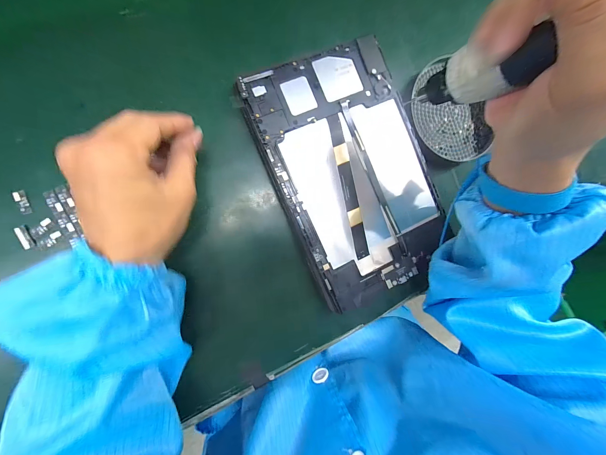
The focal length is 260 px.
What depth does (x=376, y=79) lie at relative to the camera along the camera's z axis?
0.255 metres

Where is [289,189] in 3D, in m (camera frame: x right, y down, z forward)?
(-0.013, -0.035, 0.241)

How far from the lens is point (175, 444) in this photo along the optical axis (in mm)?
210

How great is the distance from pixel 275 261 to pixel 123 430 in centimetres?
16.9

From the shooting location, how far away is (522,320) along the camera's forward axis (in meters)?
0.221

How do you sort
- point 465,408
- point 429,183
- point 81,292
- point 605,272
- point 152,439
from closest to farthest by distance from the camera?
point 81,292
point 152,439
point 465,408
point 429,183
point 605,272

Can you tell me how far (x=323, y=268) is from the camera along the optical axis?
0.247m

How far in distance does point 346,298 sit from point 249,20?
298mm

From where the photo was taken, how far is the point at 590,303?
0.647m

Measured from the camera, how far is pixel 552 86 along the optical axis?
11.0 centimetres

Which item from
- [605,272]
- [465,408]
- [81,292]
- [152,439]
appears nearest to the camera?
[81,292]

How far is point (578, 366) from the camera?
0.654 feet

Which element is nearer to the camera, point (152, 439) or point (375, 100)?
point (152, 439)

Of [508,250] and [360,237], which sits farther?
[360,237]

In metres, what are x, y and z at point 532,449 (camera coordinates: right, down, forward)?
(0.158, 0.153, 0.177)

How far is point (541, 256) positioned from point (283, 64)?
0.818 ft

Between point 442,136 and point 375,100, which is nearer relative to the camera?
point 375,100

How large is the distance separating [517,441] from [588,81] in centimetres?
22.9

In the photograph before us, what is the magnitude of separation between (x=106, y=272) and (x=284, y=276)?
0.153 m

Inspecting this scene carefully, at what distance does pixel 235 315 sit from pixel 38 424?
0.142 m

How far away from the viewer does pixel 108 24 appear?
24.4 cm

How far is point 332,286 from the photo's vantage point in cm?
24.7

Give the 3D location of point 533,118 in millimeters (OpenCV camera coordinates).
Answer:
(111, -53, 124)
